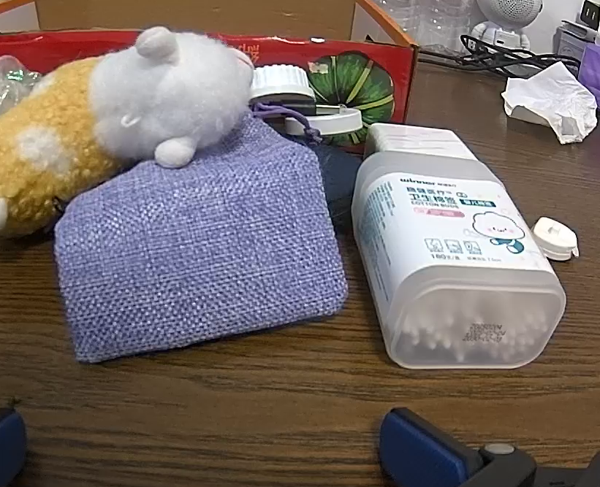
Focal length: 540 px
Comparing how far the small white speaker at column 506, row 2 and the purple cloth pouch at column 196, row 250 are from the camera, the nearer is the purple cloth pouch.
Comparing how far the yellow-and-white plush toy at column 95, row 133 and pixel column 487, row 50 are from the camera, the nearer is the yellow-and-white plush toy at column 95, row 133.
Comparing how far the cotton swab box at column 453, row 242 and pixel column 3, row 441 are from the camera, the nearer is pixel column 3, row 441.
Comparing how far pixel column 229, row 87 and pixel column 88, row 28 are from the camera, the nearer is pixel column 229, row 87.
